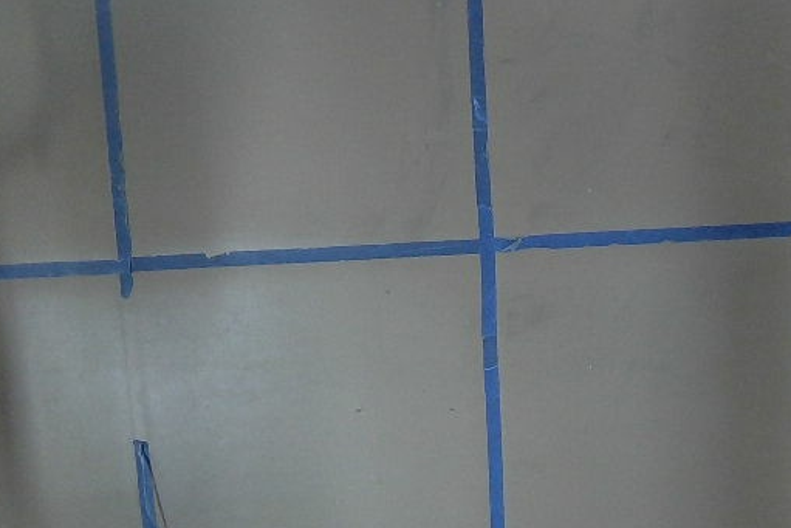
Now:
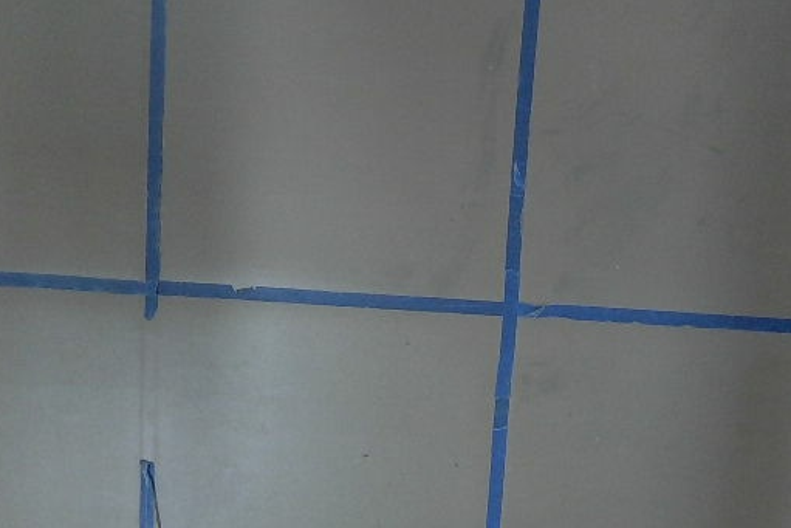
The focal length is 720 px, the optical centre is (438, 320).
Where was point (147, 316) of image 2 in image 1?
[124, 295]
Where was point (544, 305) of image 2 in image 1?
[520, 238]
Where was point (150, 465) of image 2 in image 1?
[144, 445]
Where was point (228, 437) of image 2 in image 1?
[219, 408]
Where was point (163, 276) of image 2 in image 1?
[135, 252]
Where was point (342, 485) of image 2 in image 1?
[339, 443]
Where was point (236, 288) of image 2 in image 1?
[209, 256]
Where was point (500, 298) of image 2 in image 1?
[475, 235]
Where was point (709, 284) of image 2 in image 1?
[684, 196]
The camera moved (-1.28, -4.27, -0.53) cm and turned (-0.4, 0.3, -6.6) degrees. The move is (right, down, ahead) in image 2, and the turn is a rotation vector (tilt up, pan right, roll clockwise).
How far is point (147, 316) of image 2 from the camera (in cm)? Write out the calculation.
In image 1: (124, 295)
Lens distortion: small
Without the rotation = (124, 295) rotated by (0.4, -0.3, 6.6) degrees = (125, 254)
Shift in y = 254 − 316 = -62 px
Pixels from centre = 254 − 320 = -66 px
Depth = (focal length × move down − pixels from centre × move ahead) / shift = (720 × (-4.27) − (-66) × (-0.53)) / (-62) = (-3074.4 − 34.98) / (-62) = -3109.38 / (-62) = 50.2 cm
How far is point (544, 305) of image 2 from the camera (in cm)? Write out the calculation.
In image 1: (520, 238)
Lens distortion: small
Without the rotation = (520, 238) rotated by (0.4, -0.3, 6.6) degrees = (525, 243)
Shift in y = 243 − 305 = -62 px
Pixels from centre = 243 − 320 = -77 px
Depth = (focal length × move down − pixels from centre × move ahead) / shift = (720 × (-4.27) − (-77) × (-0.53)) / (-62) = (-3074.4 − 40.81) / (-62) = -3115.21 / (-62) = 50.2 cm
